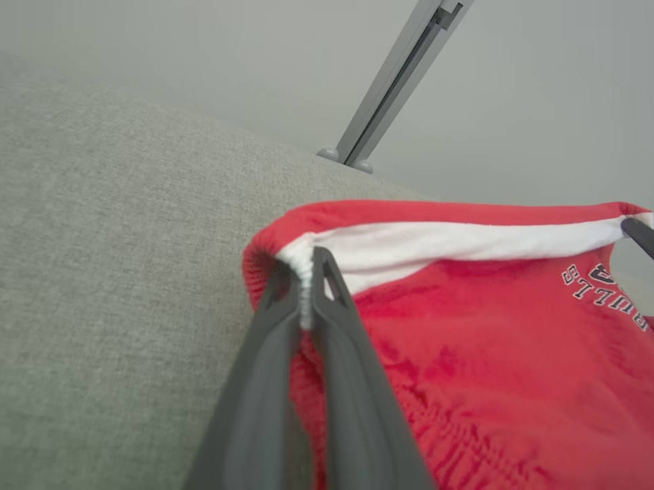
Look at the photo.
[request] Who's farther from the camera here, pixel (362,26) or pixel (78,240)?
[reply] Pixel (362,26).
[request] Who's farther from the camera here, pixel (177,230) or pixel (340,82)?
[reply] Pixel (340,82).
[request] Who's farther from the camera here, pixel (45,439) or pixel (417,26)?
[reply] Pixel (417,26).
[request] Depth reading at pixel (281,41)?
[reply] About 44 centimetres.
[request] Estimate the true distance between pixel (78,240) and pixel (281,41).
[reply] About 42 centimetres.
